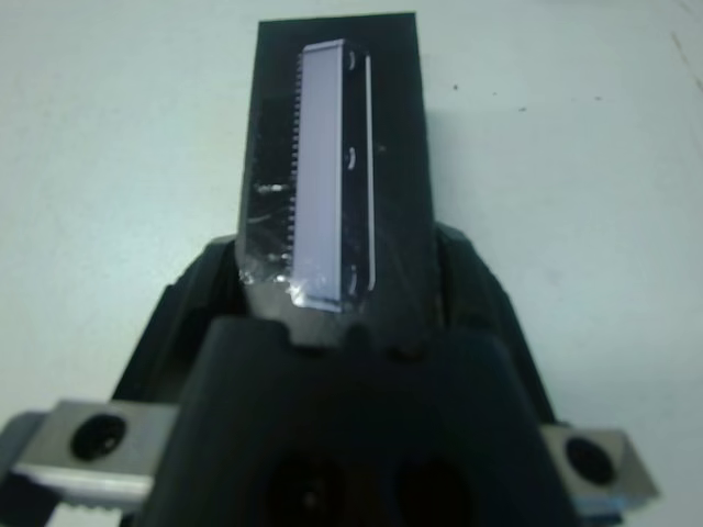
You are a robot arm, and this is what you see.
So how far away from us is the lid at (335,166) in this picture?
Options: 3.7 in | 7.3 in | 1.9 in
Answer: 3.7 in
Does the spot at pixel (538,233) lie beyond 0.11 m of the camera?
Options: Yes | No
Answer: Yes
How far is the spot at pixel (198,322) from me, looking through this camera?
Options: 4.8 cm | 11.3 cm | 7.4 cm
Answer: 7.4 cm
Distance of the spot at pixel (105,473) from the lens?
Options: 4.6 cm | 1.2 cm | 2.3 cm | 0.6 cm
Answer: 4.6 cm
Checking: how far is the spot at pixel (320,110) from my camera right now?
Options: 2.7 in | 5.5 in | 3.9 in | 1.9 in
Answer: 3.9 in
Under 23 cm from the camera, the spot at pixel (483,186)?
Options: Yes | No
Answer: Yes
